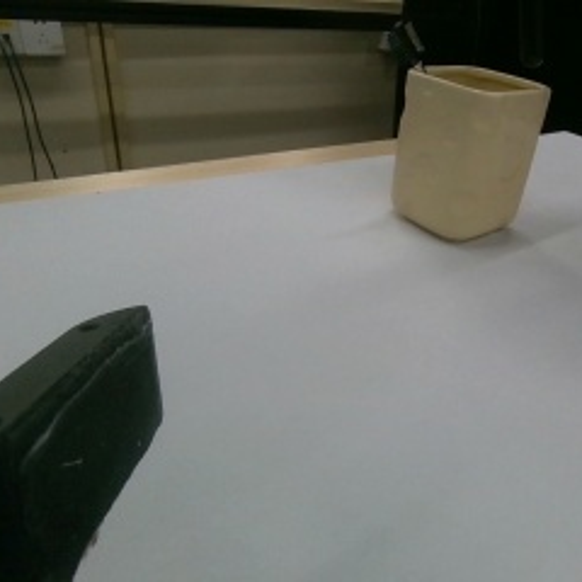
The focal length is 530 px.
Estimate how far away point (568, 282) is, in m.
0.357
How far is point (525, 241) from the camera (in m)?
0.405
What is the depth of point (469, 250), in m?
0.383
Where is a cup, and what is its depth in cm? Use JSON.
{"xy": [474, 107], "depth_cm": 33.4}
